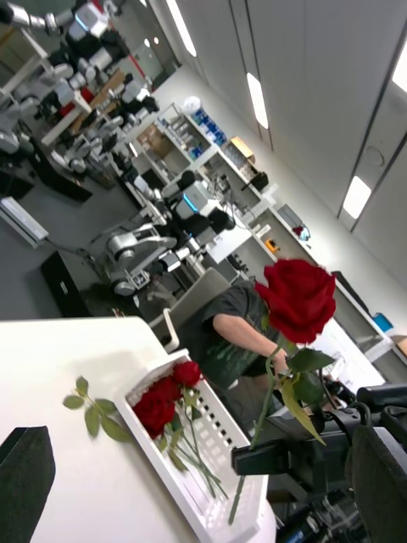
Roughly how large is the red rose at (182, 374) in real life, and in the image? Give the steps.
True size ~ 6.8 cm
Opposite edges: (173, 374), (200, 374)
Size in the image = 200 - 173 = 27 px
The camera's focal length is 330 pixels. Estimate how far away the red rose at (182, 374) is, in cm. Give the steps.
Depth = focal length * true size / size in the image = 330 * 6.8 / 27 = 83.1 cm
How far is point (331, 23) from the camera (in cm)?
264.6
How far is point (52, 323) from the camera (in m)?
0.711
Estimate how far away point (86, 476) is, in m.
0.520
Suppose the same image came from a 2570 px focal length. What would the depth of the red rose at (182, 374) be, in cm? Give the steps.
Depth = focal length * true size / size in the image = 2570 * 6.8 / 27 = 647.3 cm
